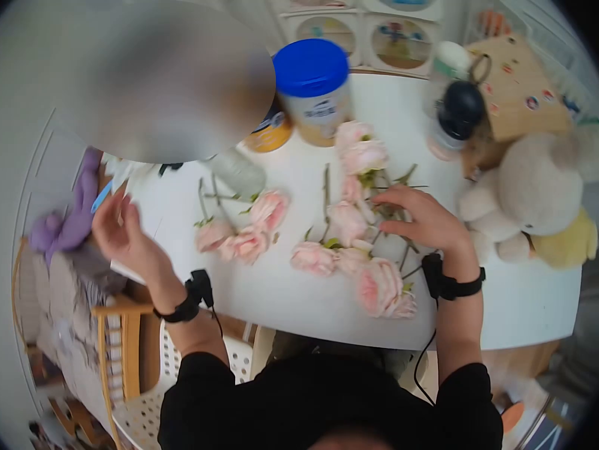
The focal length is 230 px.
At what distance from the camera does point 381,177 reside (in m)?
0.39

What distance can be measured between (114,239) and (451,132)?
1.751 ft

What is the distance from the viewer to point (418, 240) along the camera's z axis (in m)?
0.28

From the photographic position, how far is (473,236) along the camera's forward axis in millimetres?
293

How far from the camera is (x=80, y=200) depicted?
6.028 feet

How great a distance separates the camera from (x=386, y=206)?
0.38 metres

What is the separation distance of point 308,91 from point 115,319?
1.51m

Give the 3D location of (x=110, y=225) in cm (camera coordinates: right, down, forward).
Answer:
(-24.5, 0.0, 22.4)

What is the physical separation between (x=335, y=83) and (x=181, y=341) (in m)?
0.47

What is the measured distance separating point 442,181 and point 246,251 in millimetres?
389

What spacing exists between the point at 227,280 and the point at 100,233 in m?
0.28

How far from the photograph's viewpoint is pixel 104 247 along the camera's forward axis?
203 mm

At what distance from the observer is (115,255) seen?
21.1 cm

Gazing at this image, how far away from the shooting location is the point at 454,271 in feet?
0.83

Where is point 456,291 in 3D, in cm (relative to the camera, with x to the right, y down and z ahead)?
(22.1, 9.1, 25.6)

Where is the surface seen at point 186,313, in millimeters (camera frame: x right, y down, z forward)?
(-170, 135, 300)

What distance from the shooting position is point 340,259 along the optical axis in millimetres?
349

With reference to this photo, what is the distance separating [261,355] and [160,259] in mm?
482
